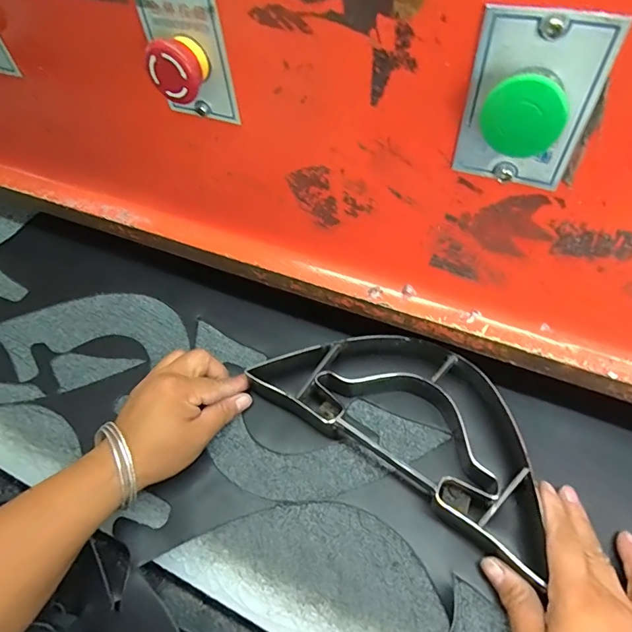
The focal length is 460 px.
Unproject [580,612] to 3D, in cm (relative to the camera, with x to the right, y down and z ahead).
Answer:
(15.3, 17.2, 26.4)

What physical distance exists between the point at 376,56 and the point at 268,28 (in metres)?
0.067

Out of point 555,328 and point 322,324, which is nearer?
point 555,328

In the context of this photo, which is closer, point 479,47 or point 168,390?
point 479,47

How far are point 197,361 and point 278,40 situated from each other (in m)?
0.247

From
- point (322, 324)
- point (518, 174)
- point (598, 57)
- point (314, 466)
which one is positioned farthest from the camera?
point (322, 324)

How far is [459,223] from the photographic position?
0.311 m

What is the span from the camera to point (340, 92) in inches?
10.79

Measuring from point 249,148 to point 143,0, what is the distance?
11.0cm

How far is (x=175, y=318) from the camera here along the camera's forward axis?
46.6cm

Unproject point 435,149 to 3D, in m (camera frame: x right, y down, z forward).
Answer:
(0.072, -0.101, 0.275)

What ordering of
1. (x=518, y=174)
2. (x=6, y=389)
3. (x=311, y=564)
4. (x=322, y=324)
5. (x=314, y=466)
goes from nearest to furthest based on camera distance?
(x=518, y=174) → (x=311, y=564) → (x=314, y=466) → (x=6, y=389) → (x=322, y=324)

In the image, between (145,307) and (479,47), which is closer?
(479,47)

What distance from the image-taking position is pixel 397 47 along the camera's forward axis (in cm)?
24.1

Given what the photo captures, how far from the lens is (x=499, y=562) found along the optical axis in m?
0.311

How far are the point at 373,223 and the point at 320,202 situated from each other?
0.143 ft

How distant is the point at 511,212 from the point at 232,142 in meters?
0.211

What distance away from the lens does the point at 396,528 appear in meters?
0.344

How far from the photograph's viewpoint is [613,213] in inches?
10.30

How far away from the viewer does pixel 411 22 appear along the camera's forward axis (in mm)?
230

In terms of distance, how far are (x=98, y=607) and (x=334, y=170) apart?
0.367 metres

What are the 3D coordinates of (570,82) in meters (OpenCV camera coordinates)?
(0.122, -0.112, 0.218)

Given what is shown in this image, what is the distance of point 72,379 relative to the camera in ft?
1.416
